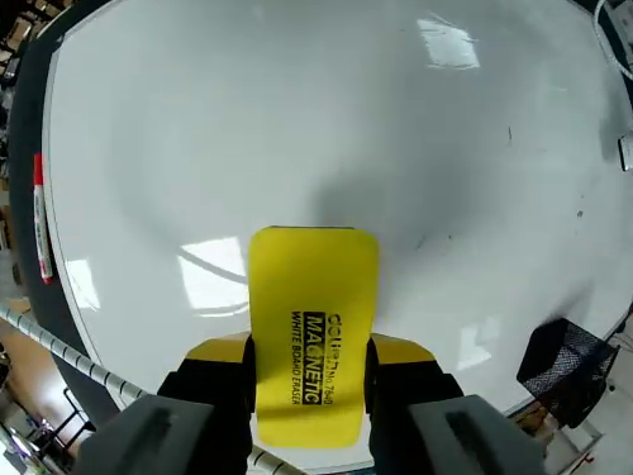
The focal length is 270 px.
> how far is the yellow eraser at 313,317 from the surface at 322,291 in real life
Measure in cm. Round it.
Approx. 1 cm
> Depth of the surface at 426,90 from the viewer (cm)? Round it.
Approx. 17 cm
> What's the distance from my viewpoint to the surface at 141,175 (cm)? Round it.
Approx. 17 cm
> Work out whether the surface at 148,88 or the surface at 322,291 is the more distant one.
The surface at 148,88
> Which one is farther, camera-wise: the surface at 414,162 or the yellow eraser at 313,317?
The surface at 414,162
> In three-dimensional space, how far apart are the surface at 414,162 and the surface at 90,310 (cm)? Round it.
Approx. 32 cm
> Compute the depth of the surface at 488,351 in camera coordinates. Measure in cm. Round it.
Approx. 20 cm
